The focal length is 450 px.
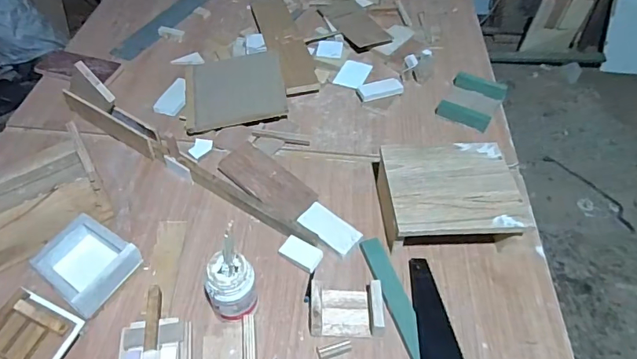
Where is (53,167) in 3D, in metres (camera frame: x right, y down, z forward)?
(-0.550, -0.024, 0.876)

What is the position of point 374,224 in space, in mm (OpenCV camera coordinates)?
(102, 83, 895)

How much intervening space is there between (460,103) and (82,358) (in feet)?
3.09

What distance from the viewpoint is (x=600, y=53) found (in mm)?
2275

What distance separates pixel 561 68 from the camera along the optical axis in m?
2.31

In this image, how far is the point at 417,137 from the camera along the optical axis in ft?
3.44

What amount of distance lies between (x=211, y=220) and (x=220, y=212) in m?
0.02

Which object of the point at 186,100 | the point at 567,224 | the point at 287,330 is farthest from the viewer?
the point at 567,224

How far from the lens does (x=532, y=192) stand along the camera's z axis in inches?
73.22

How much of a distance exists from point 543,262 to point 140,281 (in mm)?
716

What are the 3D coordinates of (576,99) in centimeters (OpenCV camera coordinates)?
(116.0, -37.6, 216.9)

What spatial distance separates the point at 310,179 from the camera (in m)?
0.96

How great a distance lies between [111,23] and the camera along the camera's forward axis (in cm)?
128.8

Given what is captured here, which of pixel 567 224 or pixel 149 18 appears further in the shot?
pixel 567 224

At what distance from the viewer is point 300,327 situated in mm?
774

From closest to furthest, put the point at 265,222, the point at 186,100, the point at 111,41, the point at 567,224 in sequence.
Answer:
the point at 265,222
the point at 186,100
the point at 111,41
the point at 567,224

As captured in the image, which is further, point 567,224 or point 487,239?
point 567,224

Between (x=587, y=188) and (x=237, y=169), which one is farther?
(x=587, y=188)

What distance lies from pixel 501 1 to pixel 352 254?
81.61 inches

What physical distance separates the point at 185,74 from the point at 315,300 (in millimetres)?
671

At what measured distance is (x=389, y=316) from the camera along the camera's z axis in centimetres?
78.6

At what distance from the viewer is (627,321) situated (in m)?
1.58

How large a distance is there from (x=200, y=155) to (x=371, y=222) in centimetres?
39.3
